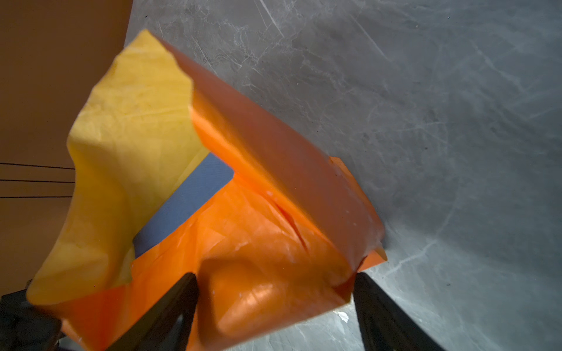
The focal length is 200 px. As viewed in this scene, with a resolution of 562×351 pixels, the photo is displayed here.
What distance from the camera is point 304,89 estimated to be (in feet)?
0.741

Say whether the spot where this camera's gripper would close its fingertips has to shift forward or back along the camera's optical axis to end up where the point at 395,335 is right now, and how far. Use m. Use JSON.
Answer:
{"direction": "back", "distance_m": 0.031}

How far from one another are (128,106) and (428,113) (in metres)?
0.210

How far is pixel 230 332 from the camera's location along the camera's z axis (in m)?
0.079

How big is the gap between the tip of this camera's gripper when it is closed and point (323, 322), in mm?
138

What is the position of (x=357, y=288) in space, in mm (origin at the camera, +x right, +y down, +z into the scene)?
(38, 50, 91)

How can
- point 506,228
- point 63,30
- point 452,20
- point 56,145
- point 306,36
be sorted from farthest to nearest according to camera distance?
point 56,145 > point 63,30 > point 306,36 > point 452,20 > point 506,228

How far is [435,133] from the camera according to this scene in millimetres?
161

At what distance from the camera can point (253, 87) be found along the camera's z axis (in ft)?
0.873

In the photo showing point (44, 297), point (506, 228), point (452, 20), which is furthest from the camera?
point (452, 20)

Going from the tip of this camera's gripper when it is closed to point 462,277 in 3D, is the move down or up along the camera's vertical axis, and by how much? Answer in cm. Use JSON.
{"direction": "down", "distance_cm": 2.2}

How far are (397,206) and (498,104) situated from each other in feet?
0.320

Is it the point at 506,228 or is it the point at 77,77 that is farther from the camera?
the point at 77,77

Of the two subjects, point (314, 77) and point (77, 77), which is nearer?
point (314, 77)

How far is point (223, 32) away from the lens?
308 millimetres

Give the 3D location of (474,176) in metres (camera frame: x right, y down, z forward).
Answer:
(0.149, 0.004, 0.147)

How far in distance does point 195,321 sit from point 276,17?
0.304 m

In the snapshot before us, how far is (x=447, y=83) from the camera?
16.0 cm

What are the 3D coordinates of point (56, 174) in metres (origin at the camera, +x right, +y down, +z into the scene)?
(-0.559, 0.007, 0.504)

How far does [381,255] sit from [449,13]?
19.6 cm

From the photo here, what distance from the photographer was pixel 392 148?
0.175m

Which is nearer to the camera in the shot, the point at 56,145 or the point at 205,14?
the point at 205,14

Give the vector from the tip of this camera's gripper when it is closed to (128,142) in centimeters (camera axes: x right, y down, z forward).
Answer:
(-7.7, -6.5, 0.8)

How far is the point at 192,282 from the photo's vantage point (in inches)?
3.59

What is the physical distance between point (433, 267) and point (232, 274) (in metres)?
0.161

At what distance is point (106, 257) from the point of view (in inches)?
4.76

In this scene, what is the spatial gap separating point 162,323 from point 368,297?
7.8 cm
